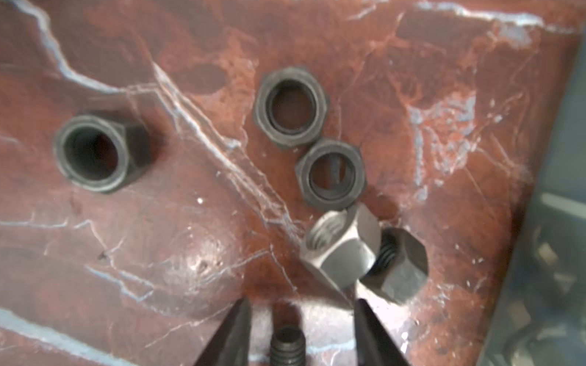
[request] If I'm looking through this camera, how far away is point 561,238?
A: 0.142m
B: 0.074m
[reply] B: 0.074m
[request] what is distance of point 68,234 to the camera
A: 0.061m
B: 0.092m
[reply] B: 0.092m
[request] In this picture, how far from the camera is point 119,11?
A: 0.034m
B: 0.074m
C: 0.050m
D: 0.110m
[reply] B: 0.074m
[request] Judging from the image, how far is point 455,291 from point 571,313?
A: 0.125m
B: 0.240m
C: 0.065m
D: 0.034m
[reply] D: 0.034m
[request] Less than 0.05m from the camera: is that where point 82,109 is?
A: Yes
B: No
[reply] B: No
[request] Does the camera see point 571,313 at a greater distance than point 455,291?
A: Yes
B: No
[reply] B: No
